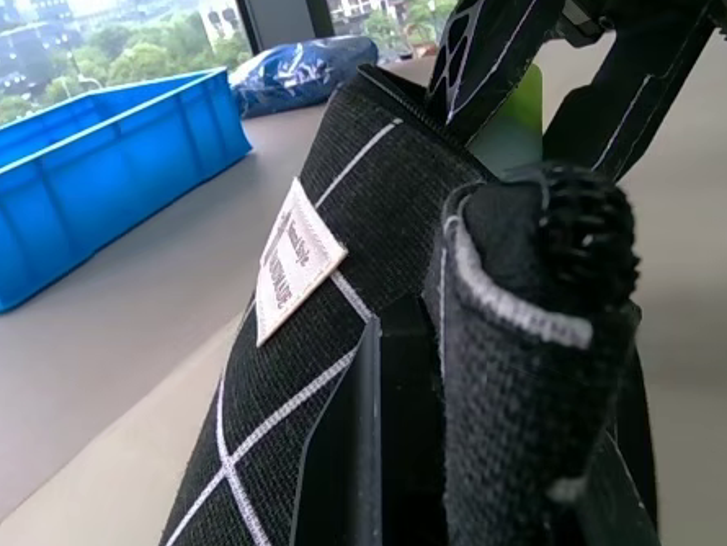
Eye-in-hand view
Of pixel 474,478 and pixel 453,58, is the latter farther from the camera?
yes
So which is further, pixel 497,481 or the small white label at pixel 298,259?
small white label at pixel 298,259
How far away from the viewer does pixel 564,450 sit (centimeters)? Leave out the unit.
6.0
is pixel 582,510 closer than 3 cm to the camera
no
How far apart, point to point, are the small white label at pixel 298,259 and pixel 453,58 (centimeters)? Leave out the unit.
5.3
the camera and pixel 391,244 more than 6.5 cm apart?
yes
